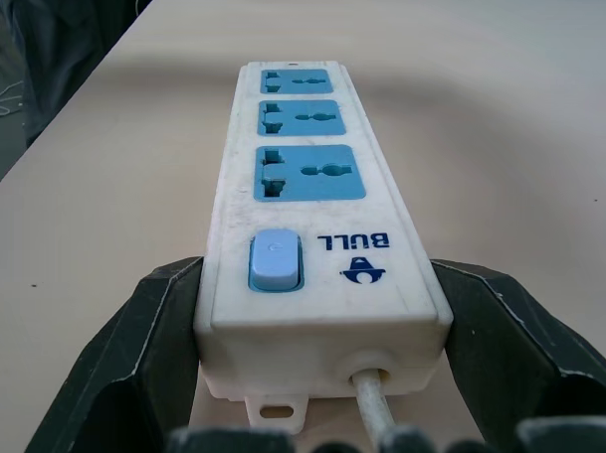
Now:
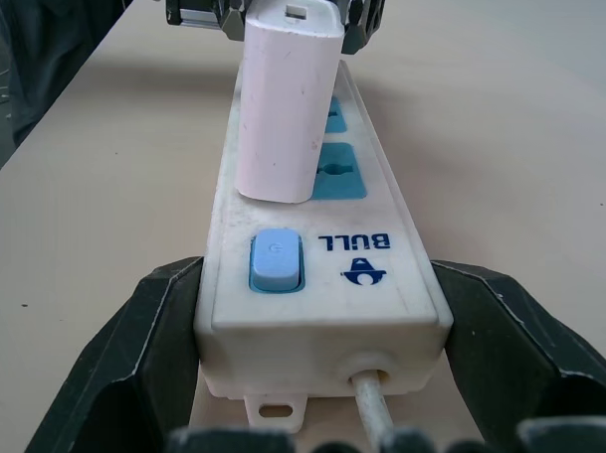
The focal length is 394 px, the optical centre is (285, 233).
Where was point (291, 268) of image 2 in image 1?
[290, 268]
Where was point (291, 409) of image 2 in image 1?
[291, 410]
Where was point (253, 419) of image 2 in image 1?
[253, 420]
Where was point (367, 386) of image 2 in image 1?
[368, 385]
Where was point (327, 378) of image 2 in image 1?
[325, 376]
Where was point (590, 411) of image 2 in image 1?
on the gripper
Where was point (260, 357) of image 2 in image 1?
[257, 353]
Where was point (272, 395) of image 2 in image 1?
[273, 396]
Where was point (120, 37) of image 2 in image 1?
[129, 44]
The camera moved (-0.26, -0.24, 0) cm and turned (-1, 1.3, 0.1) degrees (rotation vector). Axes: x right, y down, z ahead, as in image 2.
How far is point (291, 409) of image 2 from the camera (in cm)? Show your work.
Same point in image 1: (291, 410)
Lens distortion: small
With the camera's turn undone = (291, 410) rotated by (1, -1.3, -0.1) degrees = (282, 402)
Shift in x = 282 − 291 = -9 px, too small to triangulate
Depth by eye ≈ 9.9 cm
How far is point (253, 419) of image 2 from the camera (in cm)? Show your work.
Same point in image 1: (253, 420)
Lens distortion: small
With the camera's turn undone = (253, 420) rotated by (1, -1.3, -0.1) degrees = (245, 412)
Shift in x = 245 − 253 = -8 px, too small to triangulate
Depth by eye ≈ 9.8 cm
